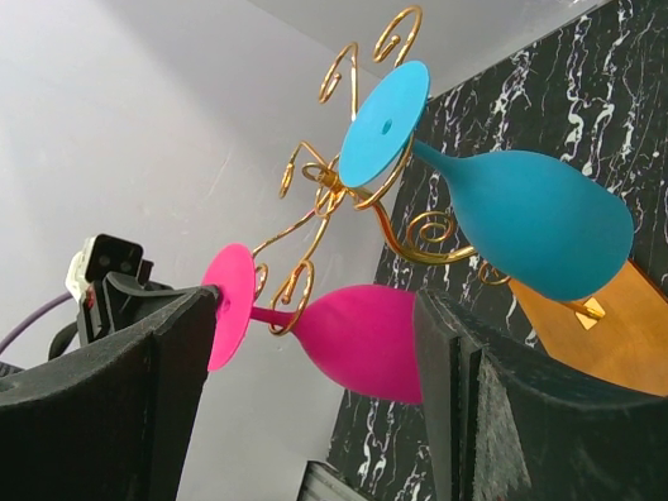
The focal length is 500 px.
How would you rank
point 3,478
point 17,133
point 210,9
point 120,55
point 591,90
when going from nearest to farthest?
point 3,478
point 591,90
point 17,133
point 120,55
point 210,9

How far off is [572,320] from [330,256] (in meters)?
0.491

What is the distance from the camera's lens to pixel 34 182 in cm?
71.9

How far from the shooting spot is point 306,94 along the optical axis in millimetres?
921

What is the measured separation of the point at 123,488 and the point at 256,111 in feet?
2.779

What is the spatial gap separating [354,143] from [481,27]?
63.4 centimetres

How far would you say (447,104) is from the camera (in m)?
0.913

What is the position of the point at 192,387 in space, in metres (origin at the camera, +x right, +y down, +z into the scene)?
(-0.035, 0.034, 0.125)

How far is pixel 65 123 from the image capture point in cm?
74.1

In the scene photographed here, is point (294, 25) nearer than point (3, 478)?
No

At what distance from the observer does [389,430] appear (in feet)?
2.369

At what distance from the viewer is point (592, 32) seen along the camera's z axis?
64.5 cm

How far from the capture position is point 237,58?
34.08 inches

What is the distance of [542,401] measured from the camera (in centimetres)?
6.2

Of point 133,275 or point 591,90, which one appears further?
point 591,90

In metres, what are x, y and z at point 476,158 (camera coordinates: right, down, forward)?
(0.082, -0.053, 0.285)

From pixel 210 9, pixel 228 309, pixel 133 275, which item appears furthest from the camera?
pixel 210 9

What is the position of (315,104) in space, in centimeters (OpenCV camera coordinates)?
(-3.4, -27.4, 92.8)

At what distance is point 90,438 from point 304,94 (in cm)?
90.5

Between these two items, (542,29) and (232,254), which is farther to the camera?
(542,29)

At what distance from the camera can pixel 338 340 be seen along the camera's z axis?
0.318 m

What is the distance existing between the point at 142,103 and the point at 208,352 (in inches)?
29.68

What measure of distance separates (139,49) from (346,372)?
0.696 m
